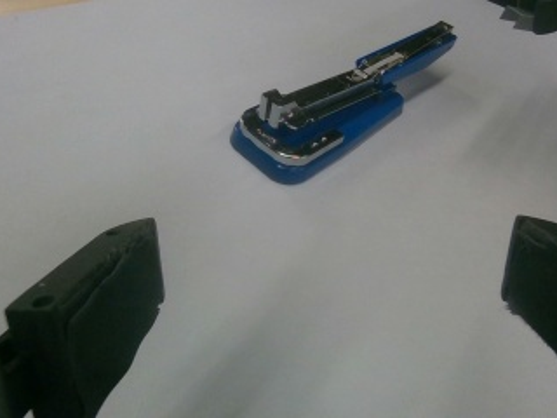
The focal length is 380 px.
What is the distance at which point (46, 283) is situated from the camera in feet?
0.212

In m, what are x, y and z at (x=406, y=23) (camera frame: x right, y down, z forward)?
(0.138, -0.200, 0.400)

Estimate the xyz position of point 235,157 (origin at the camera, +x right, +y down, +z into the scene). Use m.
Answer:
(-0.025, -0.031, 0.227)

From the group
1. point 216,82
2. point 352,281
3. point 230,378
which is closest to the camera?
point 230,378

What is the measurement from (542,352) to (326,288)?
0.342 ft

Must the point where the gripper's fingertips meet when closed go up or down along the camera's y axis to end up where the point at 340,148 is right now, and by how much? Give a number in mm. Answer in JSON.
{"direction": "up", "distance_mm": 45}

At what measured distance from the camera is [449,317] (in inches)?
6.87

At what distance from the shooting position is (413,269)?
190 mm

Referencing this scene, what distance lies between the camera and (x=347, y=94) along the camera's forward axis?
24.3 centimetres

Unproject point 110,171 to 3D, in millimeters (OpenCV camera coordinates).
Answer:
(-90, -20, 207)

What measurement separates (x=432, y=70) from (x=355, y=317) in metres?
0.267

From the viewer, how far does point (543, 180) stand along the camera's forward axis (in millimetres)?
254

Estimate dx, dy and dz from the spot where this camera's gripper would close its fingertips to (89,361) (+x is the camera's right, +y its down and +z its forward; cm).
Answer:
(-4.6, 1.8, -4.8)

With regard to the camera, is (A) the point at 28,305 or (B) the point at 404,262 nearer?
(A) the point at 28,305

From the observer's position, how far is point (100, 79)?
0.260 m

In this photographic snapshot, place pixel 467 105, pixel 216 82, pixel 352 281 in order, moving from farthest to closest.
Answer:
pixel 467 105 > pixel 216 82 > pixel 352 281

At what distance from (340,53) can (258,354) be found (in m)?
0.276

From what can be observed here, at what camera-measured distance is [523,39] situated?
422 mm

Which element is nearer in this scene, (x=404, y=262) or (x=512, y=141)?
(x=404, y=262)

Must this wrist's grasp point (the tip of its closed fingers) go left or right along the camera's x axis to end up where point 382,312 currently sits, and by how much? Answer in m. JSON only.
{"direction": "right", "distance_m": 0.033}

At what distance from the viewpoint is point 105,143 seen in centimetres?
22.0

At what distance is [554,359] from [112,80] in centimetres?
30.1

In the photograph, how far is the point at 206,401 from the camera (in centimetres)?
13.9

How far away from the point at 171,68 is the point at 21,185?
0.136 meters

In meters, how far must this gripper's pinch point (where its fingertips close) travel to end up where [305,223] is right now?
0.088

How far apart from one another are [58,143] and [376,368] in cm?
20.2

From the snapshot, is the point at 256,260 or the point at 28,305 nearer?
the point at 28,305
